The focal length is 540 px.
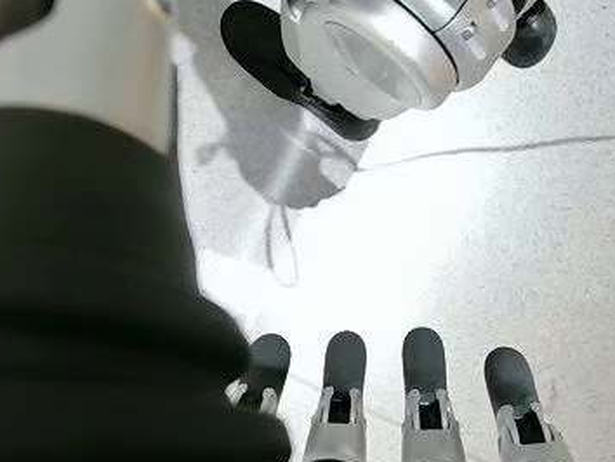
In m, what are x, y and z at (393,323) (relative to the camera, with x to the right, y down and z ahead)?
(0.094, 0.101, 0.578)

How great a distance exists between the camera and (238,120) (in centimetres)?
55.3

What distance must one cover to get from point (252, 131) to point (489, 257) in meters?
0.284

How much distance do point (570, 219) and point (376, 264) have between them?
0.221 metres

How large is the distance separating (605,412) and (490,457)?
0.461ft

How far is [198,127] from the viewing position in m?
0.550

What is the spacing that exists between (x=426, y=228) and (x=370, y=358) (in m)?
0.153

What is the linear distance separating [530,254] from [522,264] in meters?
0.015

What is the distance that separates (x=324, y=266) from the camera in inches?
22.46

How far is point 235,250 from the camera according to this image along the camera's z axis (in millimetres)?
560

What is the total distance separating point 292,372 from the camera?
0.579 meters

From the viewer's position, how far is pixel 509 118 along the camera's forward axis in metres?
0.568

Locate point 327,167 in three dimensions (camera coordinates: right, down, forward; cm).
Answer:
(2.2, -6.6, 56.3)

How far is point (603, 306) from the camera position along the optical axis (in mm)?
581

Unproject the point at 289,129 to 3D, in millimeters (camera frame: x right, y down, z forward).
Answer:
(-17, -103, 559)

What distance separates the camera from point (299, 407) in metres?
0.582

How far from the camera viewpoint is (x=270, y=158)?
55.8 centimetres

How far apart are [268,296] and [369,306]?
0.107m
